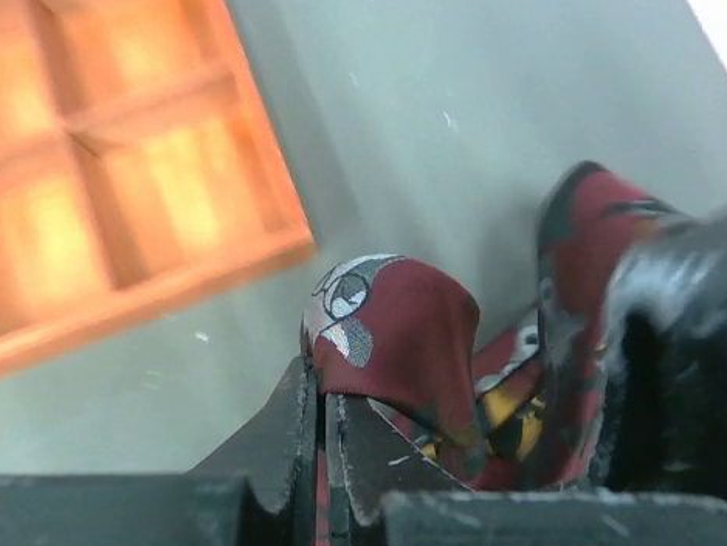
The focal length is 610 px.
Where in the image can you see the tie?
(413, 329)

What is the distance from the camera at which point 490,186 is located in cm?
31.8

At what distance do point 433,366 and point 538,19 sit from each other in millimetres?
268

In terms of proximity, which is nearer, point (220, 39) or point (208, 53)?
point (220, 39)

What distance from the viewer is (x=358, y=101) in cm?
32.2

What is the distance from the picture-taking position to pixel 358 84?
32.4 centimetres

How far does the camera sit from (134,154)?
30.8 cm

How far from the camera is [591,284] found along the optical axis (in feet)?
0.725

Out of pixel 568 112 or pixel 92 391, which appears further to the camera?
pixel 568 112

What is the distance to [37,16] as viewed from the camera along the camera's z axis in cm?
29.2

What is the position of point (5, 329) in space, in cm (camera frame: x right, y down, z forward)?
(-18.2, 2.9, 29.2)

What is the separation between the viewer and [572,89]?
1.075ft

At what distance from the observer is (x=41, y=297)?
296 millimetres

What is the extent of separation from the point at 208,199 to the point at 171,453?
12.9 cm

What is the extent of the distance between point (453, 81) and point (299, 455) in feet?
0.910

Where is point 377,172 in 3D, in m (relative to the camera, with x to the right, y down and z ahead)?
(0.007, -0.051, 0.316)

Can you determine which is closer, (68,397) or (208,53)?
(68,397)

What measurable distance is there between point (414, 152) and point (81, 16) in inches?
7.55
